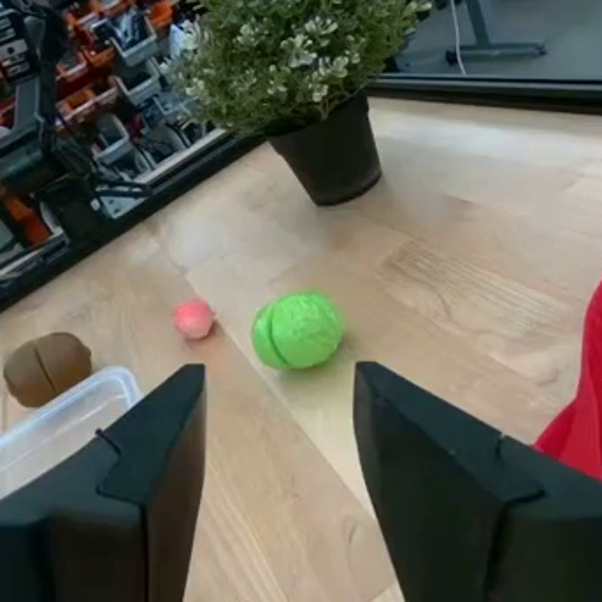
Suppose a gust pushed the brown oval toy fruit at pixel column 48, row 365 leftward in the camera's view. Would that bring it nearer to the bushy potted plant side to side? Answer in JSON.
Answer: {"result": "no"}
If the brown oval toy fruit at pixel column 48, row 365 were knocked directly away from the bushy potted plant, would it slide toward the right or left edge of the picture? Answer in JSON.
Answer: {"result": "left"}
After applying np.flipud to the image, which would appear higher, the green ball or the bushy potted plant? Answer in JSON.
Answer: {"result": "the green ball"}
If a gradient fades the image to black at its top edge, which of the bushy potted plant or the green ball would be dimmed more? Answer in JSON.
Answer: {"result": "the bushy potted plant"}
